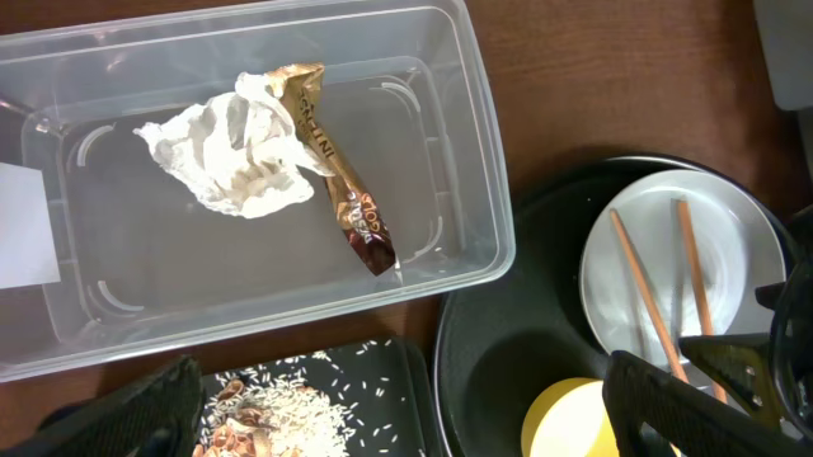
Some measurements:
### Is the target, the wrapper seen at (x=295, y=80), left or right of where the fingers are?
left

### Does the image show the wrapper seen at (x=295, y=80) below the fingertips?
no

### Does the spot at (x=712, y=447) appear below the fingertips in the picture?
yes

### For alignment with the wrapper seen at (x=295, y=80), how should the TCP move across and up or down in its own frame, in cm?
8.1 cm to the left, then 3.8 cm up

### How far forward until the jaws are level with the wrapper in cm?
24.2 cm

